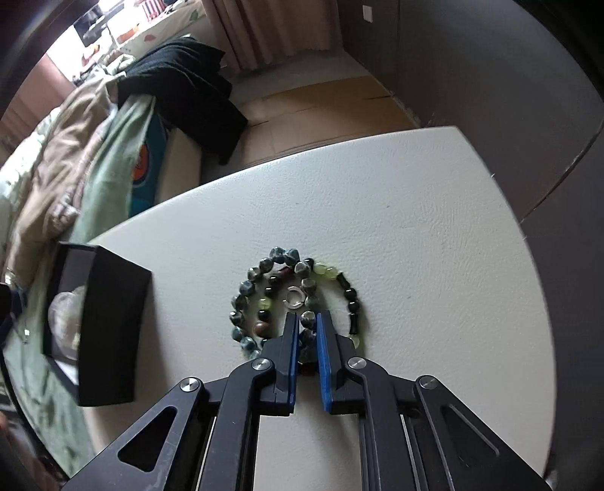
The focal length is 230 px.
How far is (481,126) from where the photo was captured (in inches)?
15.47

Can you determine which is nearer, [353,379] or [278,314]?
[353,379]

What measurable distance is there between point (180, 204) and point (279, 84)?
1143 mm

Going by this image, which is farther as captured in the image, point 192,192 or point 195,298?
point 192,192

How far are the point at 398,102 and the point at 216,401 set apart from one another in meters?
1.083

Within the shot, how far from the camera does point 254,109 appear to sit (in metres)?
0.888

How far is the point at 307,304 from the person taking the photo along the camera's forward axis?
0.127 meters

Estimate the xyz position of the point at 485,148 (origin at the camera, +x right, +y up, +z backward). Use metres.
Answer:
(0.468, 0.290, -0.418)

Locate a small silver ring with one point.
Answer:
(293, 296)

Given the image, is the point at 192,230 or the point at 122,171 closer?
the point at 192,230

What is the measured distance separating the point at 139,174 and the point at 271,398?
0.506 metres

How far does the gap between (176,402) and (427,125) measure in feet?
3.033

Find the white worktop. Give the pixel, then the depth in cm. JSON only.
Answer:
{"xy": [415, 235], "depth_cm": 13.1}

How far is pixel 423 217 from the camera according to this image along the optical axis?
0.133 meters

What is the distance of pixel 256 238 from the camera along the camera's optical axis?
150 millimetres

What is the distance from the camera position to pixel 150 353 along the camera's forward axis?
0.449 ft

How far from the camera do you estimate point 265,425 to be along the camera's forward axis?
11.1 centimetres

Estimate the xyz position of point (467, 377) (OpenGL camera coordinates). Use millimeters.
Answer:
(93, -68, -98)

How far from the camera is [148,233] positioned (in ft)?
0.567
